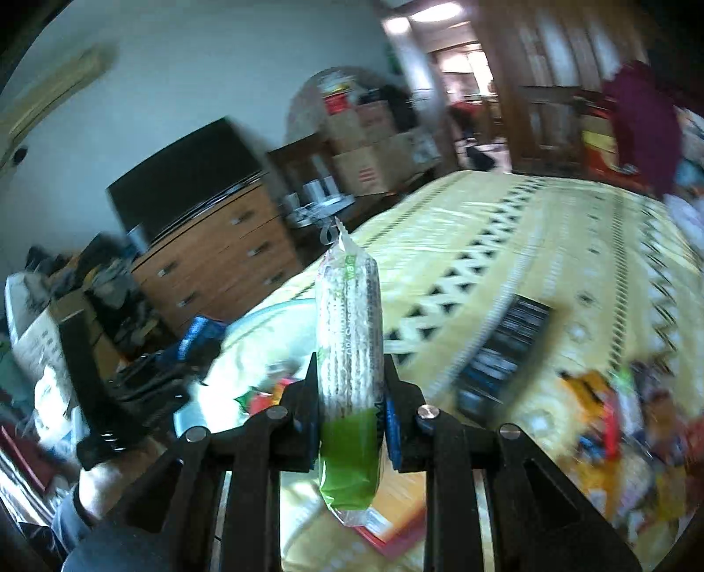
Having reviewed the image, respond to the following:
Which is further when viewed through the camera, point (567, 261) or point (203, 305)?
point (203, 305)

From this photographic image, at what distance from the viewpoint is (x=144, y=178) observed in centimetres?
100.4

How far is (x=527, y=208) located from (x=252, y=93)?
168.7 centimetres

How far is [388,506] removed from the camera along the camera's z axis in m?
0.206

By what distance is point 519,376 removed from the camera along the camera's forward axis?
0.908ft

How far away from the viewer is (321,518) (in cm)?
27.4

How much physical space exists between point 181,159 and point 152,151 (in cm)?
24.4

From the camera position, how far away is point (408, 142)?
1.670 metres

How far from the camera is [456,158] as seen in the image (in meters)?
2.395

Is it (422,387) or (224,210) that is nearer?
(422,387)

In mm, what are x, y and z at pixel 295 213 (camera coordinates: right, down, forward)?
(-315, -449, 1466)

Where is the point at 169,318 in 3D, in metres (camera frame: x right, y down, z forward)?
(-0.843, 0.121, 1.050)

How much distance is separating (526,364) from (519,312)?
0.090 meters

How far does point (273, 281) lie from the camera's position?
134.6cm

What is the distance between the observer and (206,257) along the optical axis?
1102 millimetres

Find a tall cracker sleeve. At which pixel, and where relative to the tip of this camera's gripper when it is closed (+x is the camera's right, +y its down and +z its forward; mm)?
(350, 352), offset (-1, -14, -30)

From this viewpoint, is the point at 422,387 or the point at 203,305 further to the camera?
the point at 203,305

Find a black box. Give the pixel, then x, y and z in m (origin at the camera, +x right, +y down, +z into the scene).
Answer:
(506, 348), at (0.205, 0.074, 0.308)

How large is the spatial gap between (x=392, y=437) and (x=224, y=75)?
197.2 centimetres
